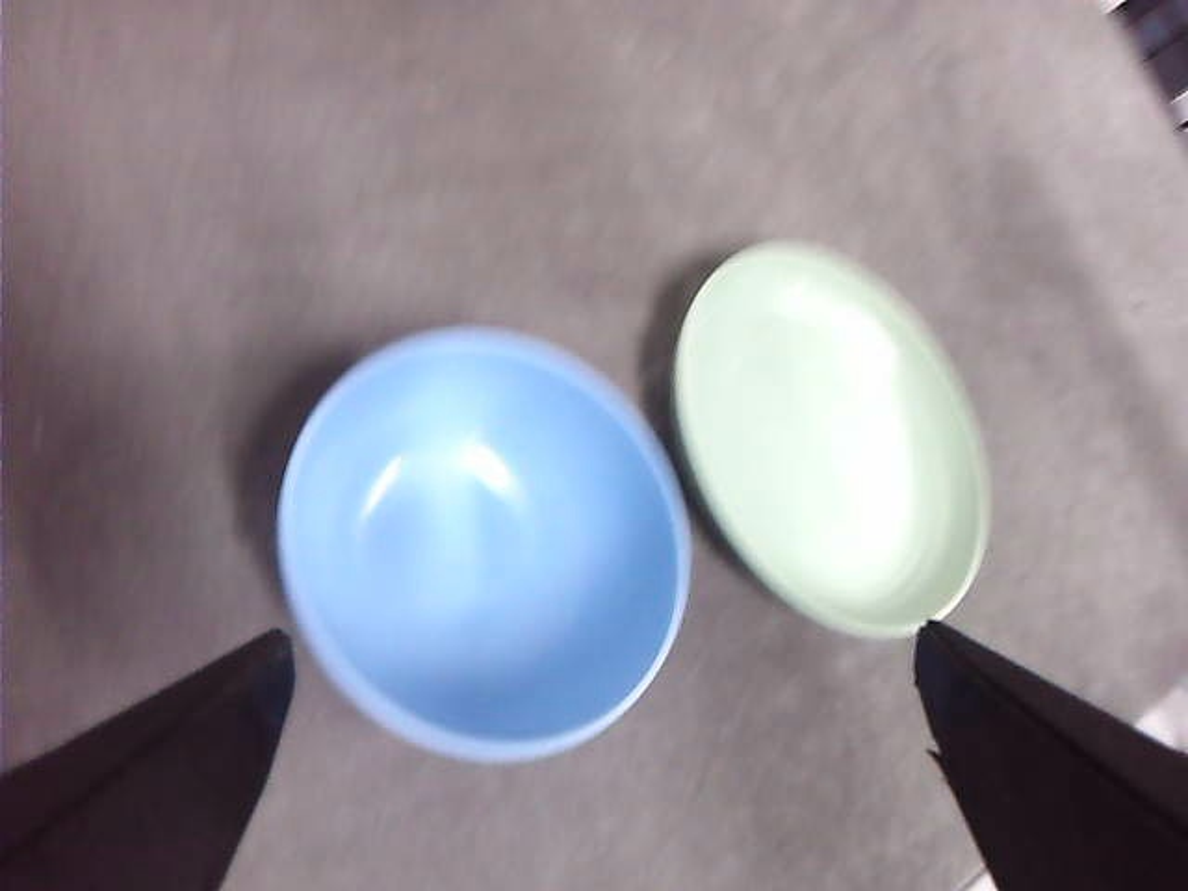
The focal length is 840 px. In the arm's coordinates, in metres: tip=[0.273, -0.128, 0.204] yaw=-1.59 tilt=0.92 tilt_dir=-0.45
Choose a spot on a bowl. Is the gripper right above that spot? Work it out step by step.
Bowl: at (481, 539)
Where the gripper would land: (334, 765)
Gap right in the image: about 0.040 m
Gap up in the image: about 0.080 m
Image right, in the arm's axes = (cos(yaw), sin(yaw)) = (cos(-1.59), sin(-1.59)) = (-0.019, -1.000)
Image up, in the arm's axes = (-sin(yaw), cos(yaw)) = (1.000, -0.019)
Move = gap right * image right + gap up * image up = 0.040 * (-0.019, -1.000) + 0.080 * (1.000, -0.019) = (0.079, -0.042) m
Target = tip + move = (0.273, -0.128) + (0.079, -0.042) = (0.352, -0.170) m
Length of the move = sqrt(0.079^2 + (-0.042)^2) = 0.089 m
Lined up (within 0.02 m)? 0.089 >= 0.02, so no
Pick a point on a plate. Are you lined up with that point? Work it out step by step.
Plate: at (832, 437)
Where the gripper would land: (334, 765)
Gap right in the image: about 0.225 m
Gap up in the image: about 0.164 m
Image right, in the arm's axes = (cos(yaw), sin(yaw)) = (cos(-1.59), sin(-1.59)) = (-0.019, -1.000)
Image up, in the arm's axes = (-sin(yaw), cos(yaw)) = (1.000, -0.019)
Move = gap right * image right + gap up * image up = 0.225 * (-0.019, -1.000) + 0.164 * (1.000, -0.019) = (0.160, -0.228) m
Target = tip + move = (0.273, -0.128) + (0.160, -0.228) = (0.433, -0.356) m
Length of the move = sqrt(0.160^2 + (-0.228)^2) = 0.279 m
Lined up (within 0.02 m)? 0.279 >= 0.02, so no
